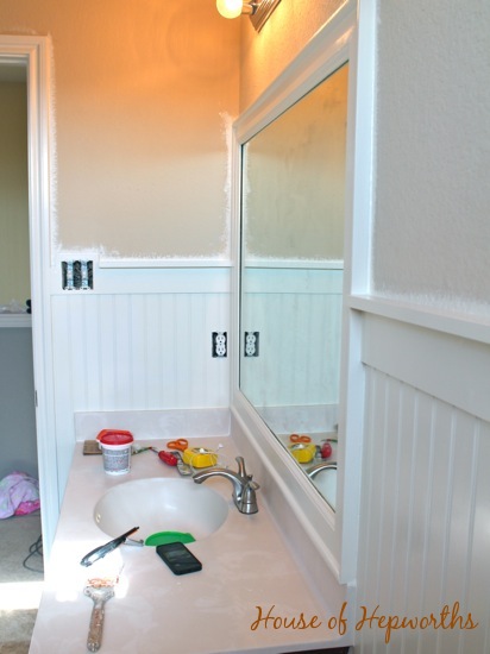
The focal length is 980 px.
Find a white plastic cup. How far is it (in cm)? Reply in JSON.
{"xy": [115, 451], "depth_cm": 254.9}
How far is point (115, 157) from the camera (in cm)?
274.4
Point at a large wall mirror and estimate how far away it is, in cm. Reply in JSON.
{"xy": [296, 276], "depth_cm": 222.7}
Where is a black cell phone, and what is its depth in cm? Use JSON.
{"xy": [178, 558], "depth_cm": 209.1}
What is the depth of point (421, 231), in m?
1.587
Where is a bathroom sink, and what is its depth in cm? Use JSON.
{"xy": [161, 508], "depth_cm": 253.0}
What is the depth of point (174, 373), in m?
2.865
